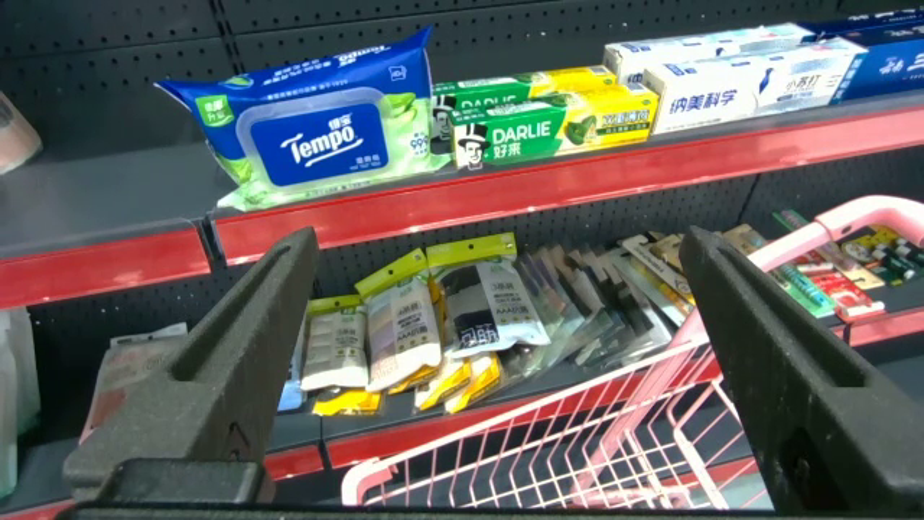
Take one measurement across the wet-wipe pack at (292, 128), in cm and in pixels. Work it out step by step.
Actual size: about 17.3 cm
Edges: (209, 145), (429, 101)
Apparent size = sqrt((429 - 209)^2 + (145 - 101)^2) = 224 px
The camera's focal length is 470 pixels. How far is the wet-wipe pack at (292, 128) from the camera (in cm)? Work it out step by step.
Depth = focal length * actual size / apparent size = 470 * 17.3 / 224 = 36.3 cm
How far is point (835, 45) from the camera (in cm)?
49.3
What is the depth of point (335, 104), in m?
0.367
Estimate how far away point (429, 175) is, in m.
0.432
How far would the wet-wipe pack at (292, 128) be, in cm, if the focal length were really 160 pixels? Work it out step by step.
Depth = focal length * actual size / apparent size = 160 * 17.3 / 224 = 12.4 cm
